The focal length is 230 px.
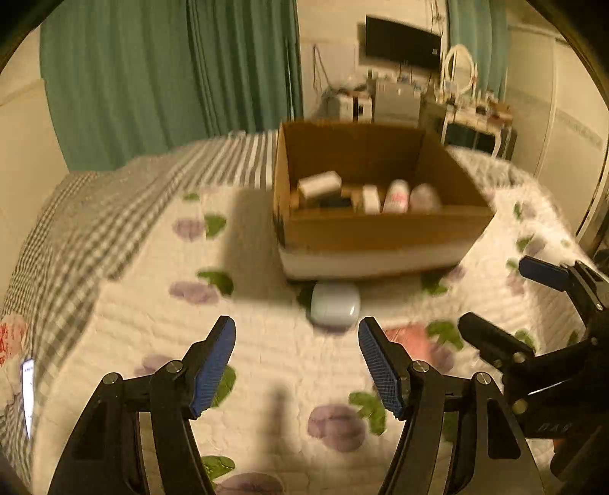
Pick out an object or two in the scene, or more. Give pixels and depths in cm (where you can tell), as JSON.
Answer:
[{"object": "lit phone", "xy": [27, 392]}, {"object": "cluttered dresser", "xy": [472, 110]}, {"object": "flat pink packet", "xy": [409, 337], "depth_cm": 21.0}, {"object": "grey checked blanket", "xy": [114, 213], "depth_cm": 24.8}, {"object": "pale blue case", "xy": [335, 305], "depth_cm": 22.0}, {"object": "cardboard box", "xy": [385, 229], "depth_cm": 17.4}]

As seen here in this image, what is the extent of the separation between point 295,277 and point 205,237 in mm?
123

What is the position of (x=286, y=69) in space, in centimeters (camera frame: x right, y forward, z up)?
(-7.7, 153.4, 166.6)

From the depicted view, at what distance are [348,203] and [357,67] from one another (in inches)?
79.59

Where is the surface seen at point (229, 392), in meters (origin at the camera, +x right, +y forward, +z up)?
(-0.048, 0.148, -0.096)

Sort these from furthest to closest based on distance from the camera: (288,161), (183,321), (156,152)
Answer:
(156,152) > (288,161) > (183,321)

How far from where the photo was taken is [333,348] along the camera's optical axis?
20.6 centimetres

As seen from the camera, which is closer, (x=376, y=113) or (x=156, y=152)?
(x=156, y=152)

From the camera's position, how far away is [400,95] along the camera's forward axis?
4.317 ft

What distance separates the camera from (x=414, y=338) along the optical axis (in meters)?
0.209

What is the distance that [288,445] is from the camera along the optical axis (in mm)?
128

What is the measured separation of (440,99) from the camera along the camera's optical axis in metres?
1.348

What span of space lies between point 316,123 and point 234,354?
28.3 centimetres

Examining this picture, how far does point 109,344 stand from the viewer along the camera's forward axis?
127 millimetres

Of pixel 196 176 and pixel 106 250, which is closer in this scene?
pixel 106 250

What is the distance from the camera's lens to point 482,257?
9.95 inches

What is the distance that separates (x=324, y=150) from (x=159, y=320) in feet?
0.946

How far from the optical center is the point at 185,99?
136.3 cm
